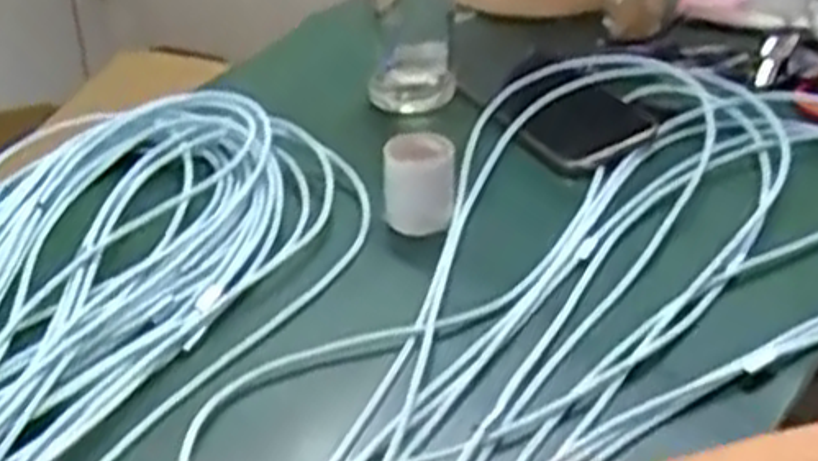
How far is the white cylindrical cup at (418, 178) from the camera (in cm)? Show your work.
Endpoints: (418, 131), (418, 237)
Physical size ≈ 6.6 cm
Apparent size = 237 - 131 = 106 px
Focal length ≈ 1140 px
Distance from the camera = focal length · physical size / apparent size = 1140 · 6.6 / 106 = 71.0 cm
